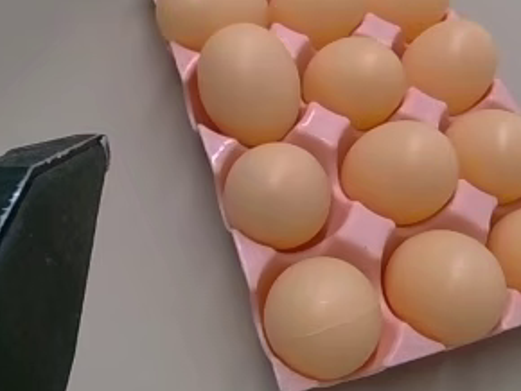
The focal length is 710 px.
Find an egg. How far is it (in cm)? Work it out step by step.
Position in the image: (320, 309)
Endpoints: (279, 274), (366, 361)
Span in pixels = √((366 - 279)² + (361 - 274)²) = 123 px
Real span ≈ 3.9 cm
Distance from the camera = focal length · real span / span in pixels = 710 · 3.9 / 123 = 22.5 cm
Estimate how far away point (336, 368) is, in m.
0.220
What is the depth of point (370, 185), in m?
0.261
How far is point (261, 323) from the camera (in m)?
0.232
